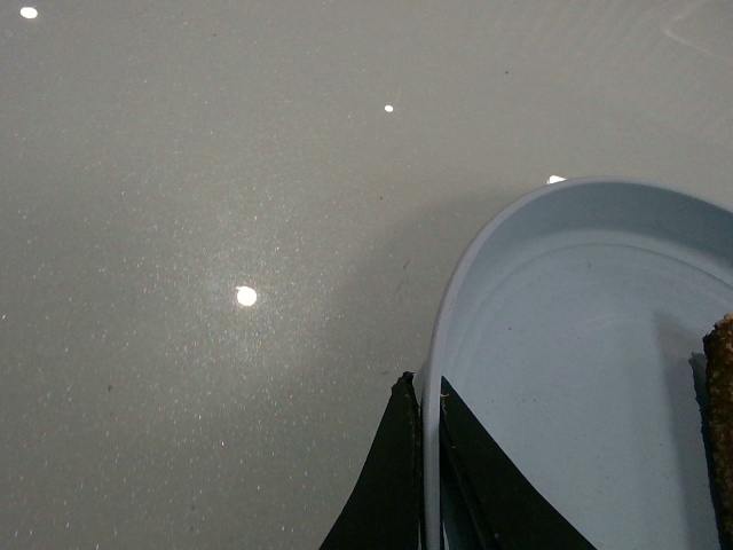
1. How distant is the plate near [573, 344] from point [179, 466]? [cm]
I'd say 11.0 cm.
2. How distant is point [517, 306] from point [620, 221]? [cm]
I'd say 5.1 cm.
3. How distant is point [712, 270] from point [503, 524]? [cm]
I'd say 14.3 cm.
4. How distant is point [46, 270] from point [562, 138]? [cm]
I'd say 19.1 cm.
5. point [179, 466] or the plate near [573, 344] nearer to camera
Looks like point [179, 466].
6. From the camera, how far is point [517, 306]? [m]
The depth is 0.133 m.
